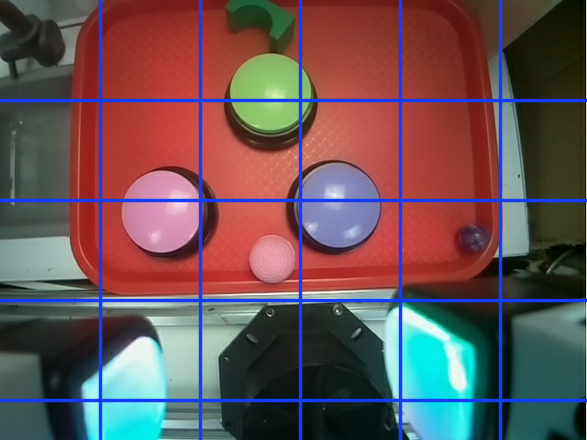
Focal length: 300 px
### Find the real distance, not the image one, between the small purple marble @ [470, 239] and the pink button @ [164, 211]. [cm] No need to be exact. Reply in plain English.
Going straight from the small purple marble @ [470, 239] to the pink button @ [164, 211] covers 28 cm.

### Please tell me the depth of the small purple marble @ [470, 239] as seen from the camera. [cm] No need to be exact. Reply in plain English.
Looking through the camera, the small purple marble @ [470, 239] is about 28 cm away.

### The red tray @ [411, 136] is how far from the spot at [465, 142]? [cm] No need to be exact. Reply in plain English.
Measured point to point, the spot at [465, 142] and the red tray @ [411, 136] are 6 cm apart.

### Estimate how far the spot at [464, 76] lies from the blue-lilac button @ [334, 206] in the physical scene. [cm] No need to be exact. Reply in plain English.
The segment joining the blue-lilac button @ [334, 206] and the spot at [464, 76] has a length of 20 cm.

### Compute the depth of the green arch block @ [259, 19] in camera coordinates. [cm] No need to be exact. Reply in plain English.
The green arch block @ [259, 19] is at a depth of 28 cm.

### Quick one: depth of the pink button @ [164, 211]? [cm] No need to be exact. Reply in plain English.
The pink button @ [164, 211] is at a depth of 25 cm.

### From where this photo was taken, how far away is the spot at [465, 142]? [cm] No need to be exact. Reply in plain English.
The depth at the spot at [465, 142] is 29 cm.

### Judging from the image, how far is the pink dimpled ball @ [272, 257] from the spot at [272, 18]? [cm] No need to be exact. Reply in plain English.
The pink dimpled ball @ [272, 257] and the spot at [272, 18] are 22 cm apart.

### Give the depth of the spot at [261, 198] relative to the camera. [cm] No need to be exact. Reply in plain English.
The camera sees the spot at [261, 198] at a depth of 29 cm.

